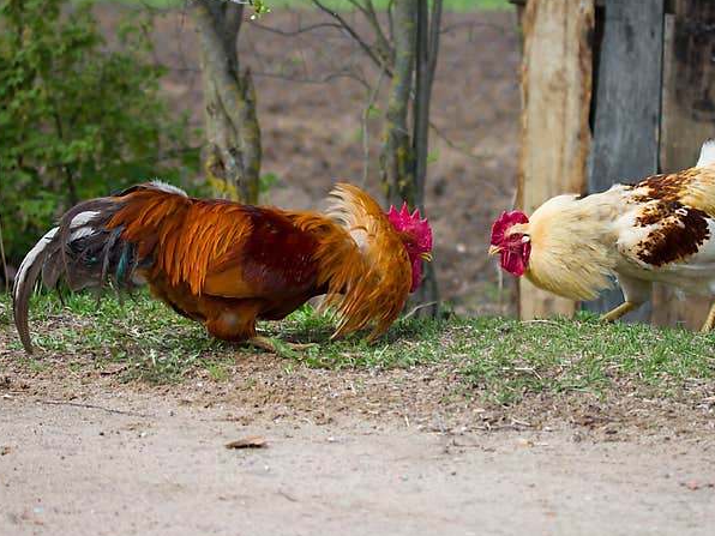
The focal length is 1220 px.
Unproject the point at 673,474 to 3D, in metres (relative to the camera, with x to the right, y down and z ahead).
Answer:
(1.19, 0.77, 4.54)

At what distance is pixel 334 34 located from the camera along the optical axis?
9.70m

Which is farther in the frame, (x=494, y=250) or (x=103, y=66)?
(x=103, y=66)

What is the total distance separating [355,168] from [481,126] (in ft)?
7.61

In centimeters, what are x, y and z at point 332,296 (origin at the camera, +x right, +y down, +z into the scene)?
(-12, 14, 612)

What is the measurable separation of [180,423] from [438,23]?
4.29m

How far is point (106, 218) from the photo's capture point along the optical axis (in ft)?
19.0

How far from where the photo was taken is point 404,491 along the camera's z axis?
433cm

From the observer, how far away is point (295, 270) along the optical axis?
580 cm

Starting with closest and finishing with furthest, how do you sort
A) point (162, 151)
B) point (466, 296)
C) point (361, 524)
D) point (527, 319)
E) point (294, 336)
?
1. point (361, 524)
2. point (294, 336)
3. point (527, 319)
4. point (162, 151)
5. point (466, 296)

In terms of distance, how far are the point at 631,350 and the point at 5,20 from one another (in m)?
5.11

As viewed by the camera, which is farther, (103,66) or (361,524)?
(103,66)

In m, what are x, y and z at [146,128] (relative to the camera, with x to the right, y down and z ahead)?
(-1.48, -0.98, 8.60)

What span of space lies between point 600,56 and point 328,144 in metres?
6.94

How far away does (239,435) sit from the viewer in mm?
4957

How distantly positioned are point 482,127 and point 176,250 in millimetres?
9593

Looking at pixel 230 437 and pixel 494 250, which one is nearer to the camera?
pixel 230 437

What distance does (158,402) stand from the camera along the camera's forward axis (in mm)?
5415

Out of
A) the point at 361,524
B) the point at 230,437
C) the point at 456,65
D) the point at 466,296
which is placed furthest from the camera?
the point at 456,65

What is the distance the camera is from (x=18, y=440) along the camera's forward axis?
4.92 m

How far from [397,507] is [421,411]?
1084mm

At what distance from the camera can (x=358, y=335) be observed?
20.8ft

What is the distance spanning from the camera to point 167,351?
240 inches
